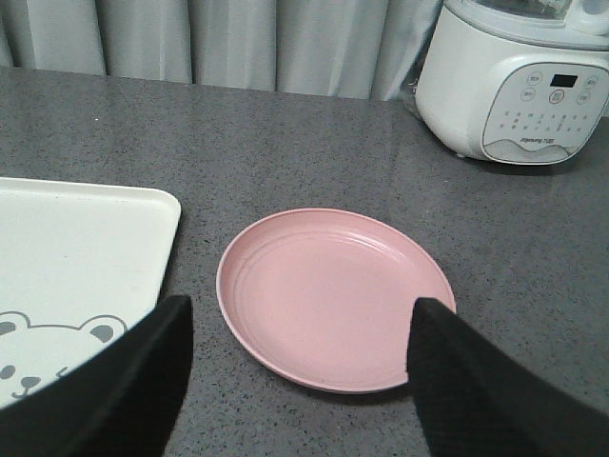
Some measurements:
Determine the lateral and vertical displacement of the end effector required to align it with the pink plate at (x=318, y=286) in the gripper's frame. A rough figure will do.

Right by 17 millimetres / down by 137 millimetres

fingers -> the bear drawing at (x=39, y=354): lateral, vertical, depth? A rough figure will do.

Left by 183 millimetres / down by 142 millimetres / forward by 178 millimetres

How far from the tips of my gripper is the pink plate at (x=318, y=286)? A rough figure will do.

297 millimetres

